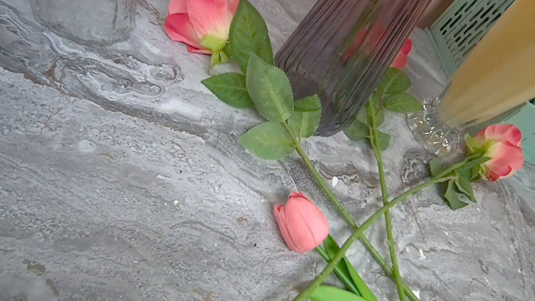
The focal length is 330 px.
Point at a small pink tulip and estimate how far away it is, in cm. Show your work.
Location: (301, 220)
Opposite edges: (285, 205), (317, 245)
Apparent size = √((317 - 285)² + (245 - 205)²) = 51 px
Actual size ≈ 3.8 cm
Depth = focal length × actual size / apparent size = 330 × 3.8 / 51 = 24.6 cm
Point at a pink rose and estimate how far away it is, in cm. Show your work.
Location: (204, 4)
Opposite edges: (168, 10), (230, 22)
Apparent size = √((230 - 168)² + (22 - 10)²) = 63 px
Actual size ≈ 5.5 cm
Depth = focal length × actual size / apparent size = 330 × 5.5 / 63 = 28.8 cm
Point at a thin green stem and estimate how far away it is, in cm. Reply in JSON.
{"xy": [388, 220], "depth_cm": 32.5}
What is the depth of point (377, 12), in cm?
24.9
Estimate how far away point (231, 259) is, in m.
0.24
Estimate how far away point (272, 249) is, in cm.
25.7
